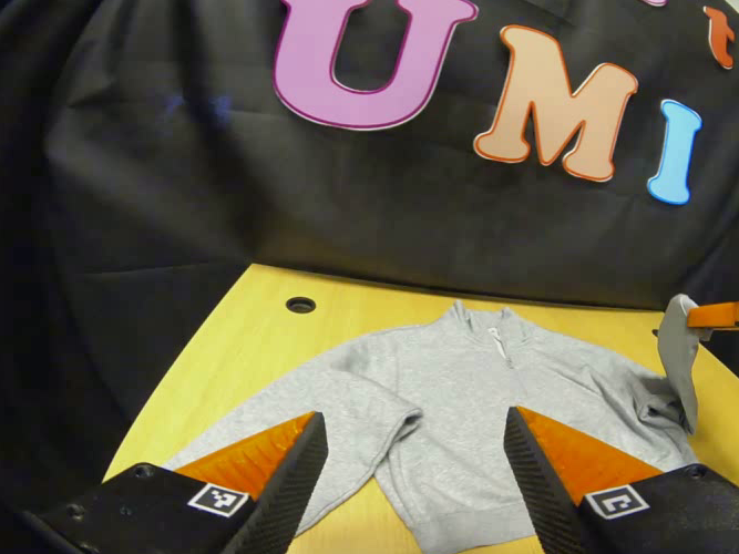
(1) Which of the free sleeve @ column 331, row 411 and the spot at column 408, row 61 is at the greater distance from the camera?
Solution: The spot at column 408, row 61.
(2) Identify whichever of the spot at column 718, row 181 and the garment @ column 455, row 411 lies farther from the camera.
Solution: The spot at column 718, row 181.
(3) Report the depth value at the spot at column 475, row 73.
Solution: Roughly 481 millimetres.
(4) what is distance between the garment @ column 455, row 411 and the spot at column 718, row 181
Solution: Roughly 898 millimetres.
